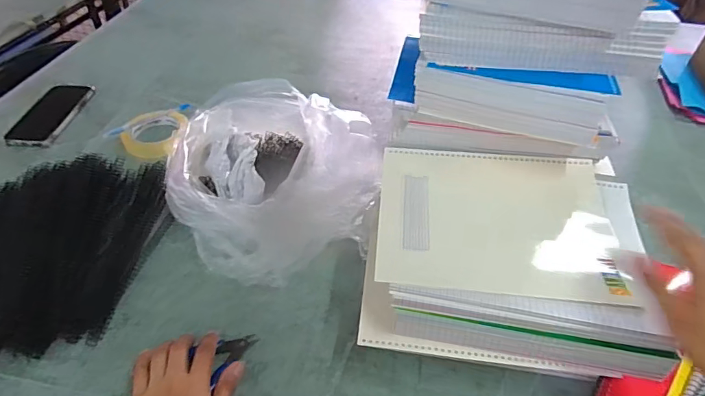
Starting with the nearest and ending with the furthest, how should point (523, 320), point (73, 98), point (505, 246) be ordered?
point (523, 320), point (505, 246), point (73, 98)

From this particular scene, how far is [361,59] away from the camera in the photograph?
39.74 inches

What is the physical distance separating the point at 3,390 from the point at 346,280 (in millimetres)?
381

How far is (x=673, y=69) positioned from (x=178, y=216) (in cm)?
109.7

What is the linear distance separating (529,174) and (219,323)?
1.459 ft

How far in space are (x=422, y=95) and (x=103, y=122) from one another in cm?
59.5

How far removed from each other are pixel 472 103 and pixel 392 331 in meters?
0.273

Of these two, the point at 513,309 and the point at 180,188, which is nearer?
the point at 513,309

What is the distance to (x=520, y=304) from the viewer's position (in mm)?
407

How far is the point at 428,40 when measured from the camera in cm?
48.2

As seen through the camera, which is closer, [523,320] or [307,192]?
[523,320]

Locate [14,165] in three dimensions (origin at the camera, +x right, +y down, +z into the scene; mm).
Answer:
(-531, -51, 694)

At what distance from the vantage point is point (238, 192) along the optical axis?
1.896 feet

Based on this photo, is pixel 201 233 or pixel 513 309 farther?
pixel 201 233

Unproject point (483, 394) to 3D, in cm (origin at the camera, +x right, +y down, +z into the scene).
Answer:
(13.7, 20.6, 46.1)

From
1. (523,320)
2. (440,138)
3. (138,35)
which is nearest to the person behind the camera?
(523,320)

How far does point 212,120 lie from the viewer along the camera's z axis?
65.0 cm

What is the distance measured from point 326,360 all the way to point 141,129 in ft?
1.707

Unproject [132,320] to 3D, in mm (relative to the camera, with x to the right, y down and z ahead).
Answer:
(-254, 142, 509)

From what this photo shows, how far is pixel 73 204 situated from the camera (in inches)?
23.24

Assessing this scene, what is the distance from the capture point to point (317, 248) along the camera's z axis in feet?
1.864

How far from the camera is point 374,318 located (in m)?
0.456

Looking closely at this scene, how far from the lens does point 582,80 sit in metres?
0.476
